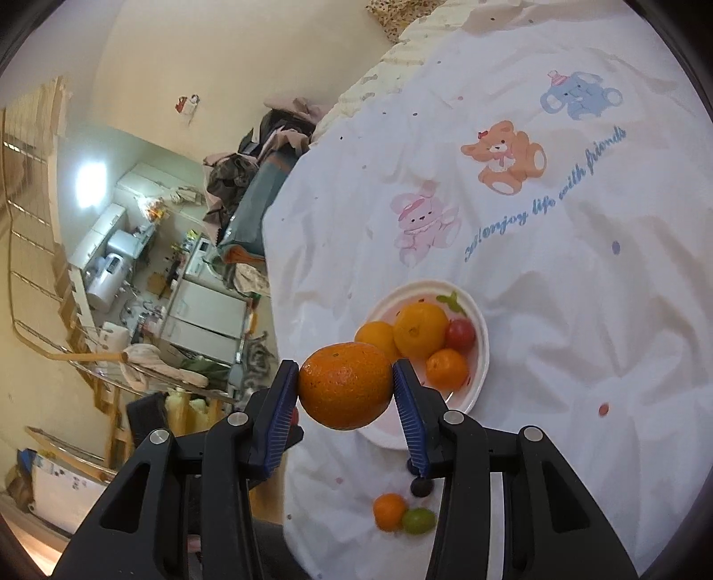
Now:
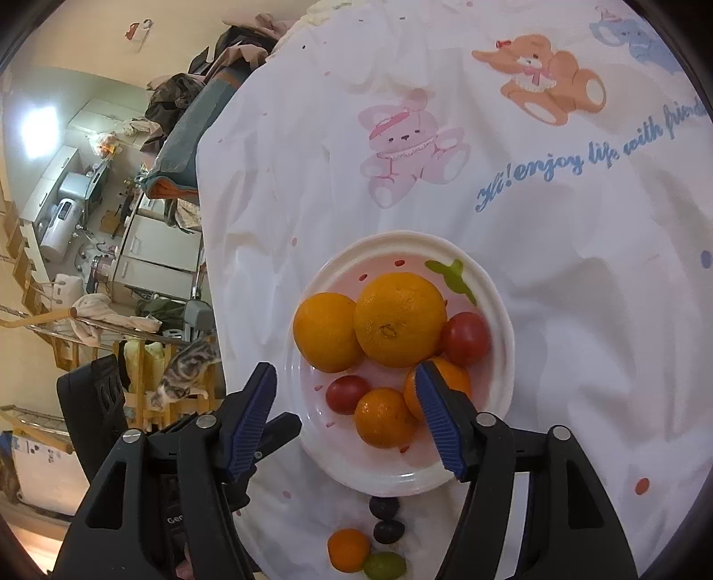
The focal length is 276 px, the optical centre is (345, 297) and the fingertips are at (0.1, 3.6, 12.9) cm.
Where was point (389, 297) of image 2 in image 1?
[413, 314]
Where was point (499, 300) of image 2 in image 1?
[478, 311]
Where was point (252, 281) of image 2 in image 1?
[316, 327]
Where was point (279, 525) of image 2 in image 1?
[329, 509]
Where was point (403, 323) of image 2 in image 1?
[422, 325]
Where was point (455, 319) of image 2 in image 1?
[452, 323]
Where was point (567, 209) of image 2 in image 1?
[515, 247]
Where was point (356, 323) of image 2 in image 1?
[394, 334]
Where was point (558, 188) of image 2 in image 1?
[508, 237]
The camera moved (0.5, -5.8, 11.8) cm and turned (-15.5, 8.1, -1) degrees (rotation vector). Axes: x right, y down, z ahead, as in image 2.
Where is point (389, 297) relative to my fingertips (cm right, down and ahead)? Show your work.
Same point in image 1: (413, 314)
Lens distortion: small
Without the rotation = (413, 314) rotated by (15.5, -8.1, 1) degrees = (374, 240)
Disparity in y = 240 - 297 = -57 px
Pixels from centre = 240 - 297 = -57 px
Depth = (focal length * move down - pixels from centre * move ahead) / disparity = (276 * (-5.8) - (-57) * 11.8) / (-57) = (-1600.8 - (-672.6)) / (-57) = -928.2 / (-57) = 16.3 cm
Right of the camera = (x - centre x) * depth / focal length = (389 - 345) * 16.3 / 276 = 2.6 cm
Down from the camera = (y - centre y) * depth / focal length = (297 - 297) * 16.3 / 276 = 0.0 cm
From the fingertips = (right, down, depth) - fingertips = (2.6, 0.0, 16.3) - (0.1, 3.6, 12.9) = (2.5, -3.6, 3.4) cm
Would closing now pinch that exact spot? no
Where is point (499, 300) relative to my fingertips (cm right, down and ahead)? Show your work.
Same point in image 1: (478, 311)
Lens distortion: large, but it has little effect on this depth
Without the rotation = (478, 311) rotated by (15.5, -8.1, 1) degrees = (435, 238)
Disparity in x = 435 - 499 = -64 px
Pixels from centre = 435 - 345 = 90 px
Depth = (focal length * move right - pixels from centre * move ahead) / disparity = (276 * 0.5 - 90 * 11.8) / (-64) = (138 - 1062) / (-64) = -924 / (-64) = 14.4 cm
Right of the camera ~ 9.0 cm
Down from the camera ~ 0.2 cm
From the fingertips = (right, down, depth) - fingertips = (9.0, 0.2, 14.4) - (0.1, 3.6, 12.9) = (8.9, -3.4, 1.5) cm
Would closing now pinch that exact spot? no
